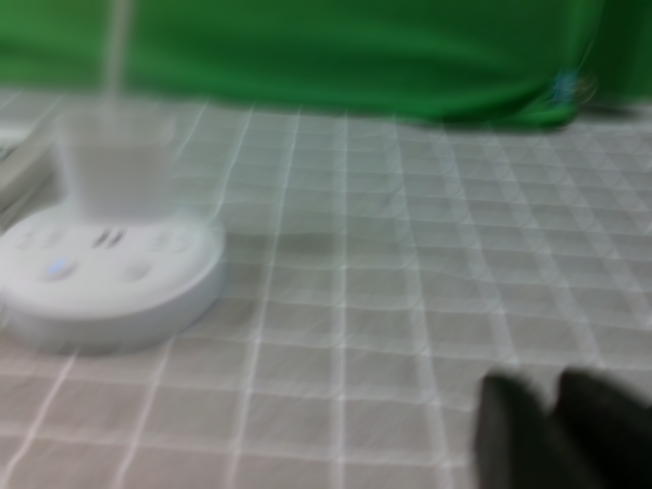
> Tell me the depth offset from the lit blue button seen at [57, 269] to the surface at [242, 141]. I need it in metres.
It's 0.24 m deeper.
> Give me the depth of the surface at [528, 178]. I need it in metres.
About 0.56 m.
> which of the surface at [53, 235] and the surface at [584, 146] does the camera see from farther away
The surface at [584, 146] is deeper.
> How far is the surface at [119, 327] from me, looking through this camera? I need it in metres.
The depth is 0.32 m.
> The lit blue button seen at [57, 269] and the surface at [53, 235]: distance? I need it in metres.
About 0.04 m.
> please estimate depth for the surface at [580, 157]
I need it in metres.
Around 0.61 m.
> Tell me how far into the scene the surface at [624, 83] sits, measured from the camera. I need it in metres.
I'd estimate 0.65 m.
